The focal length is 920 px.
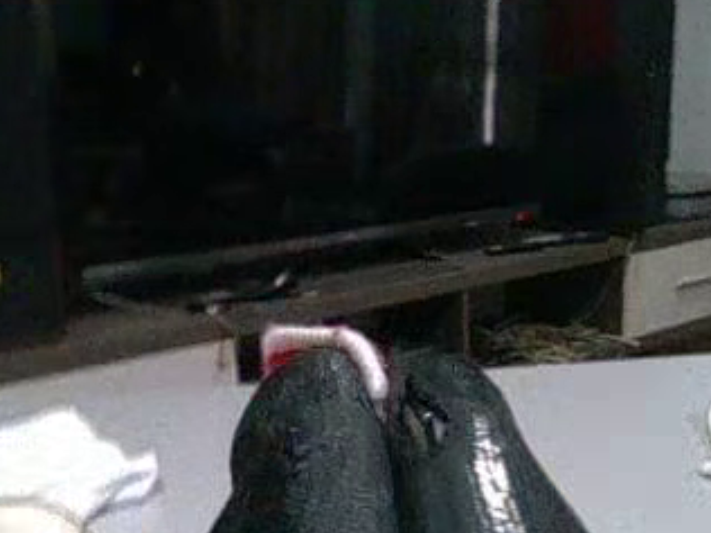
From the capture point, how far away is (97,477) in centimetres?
57.1

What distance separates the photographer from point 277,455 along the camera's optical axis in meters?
0.072

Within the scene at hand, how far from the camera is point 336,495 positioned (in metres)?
0.067

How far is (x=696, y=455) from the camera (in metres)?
0.616

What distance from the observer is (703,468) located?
0.582 meters

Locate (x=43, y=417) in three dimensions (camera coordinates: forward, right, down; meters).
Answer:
(0.662, -0.231, 0.112)

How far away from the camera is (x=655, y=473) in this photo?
1.934 ft

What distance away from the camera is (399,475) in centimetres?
7.5

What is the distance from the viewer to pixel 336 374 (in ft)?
0.279

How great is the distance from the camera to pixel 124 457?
64.7 cm
